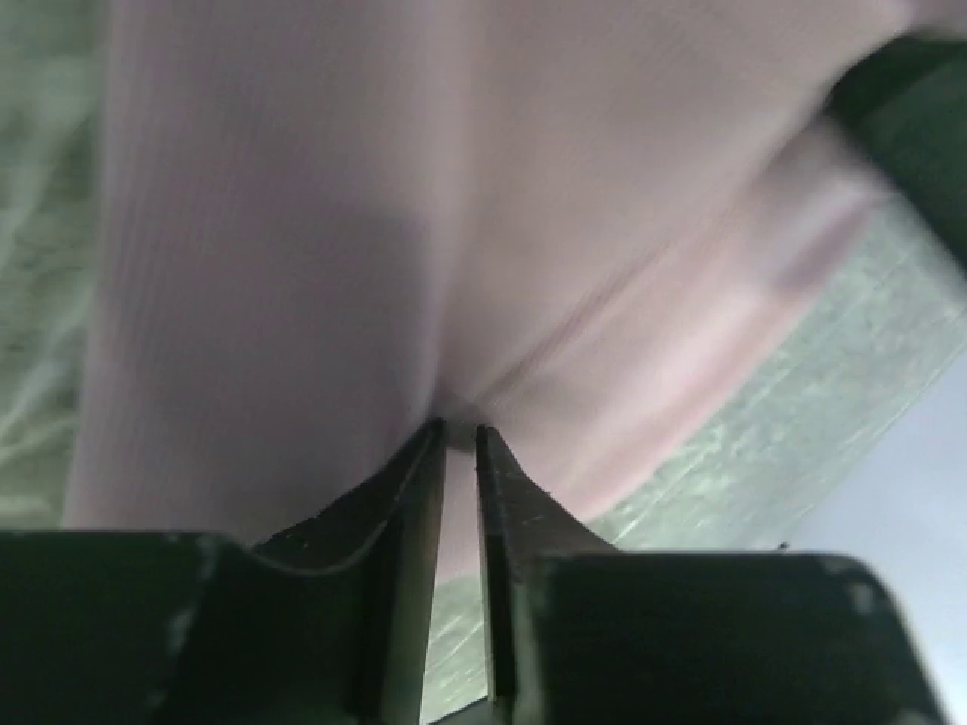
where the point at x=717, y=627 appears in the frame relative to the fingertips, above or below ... below
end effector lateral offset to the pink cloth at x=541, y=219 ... 18 mm right
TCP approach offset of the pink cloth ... 18 mm
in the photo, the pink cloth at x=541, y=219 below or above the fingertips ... above
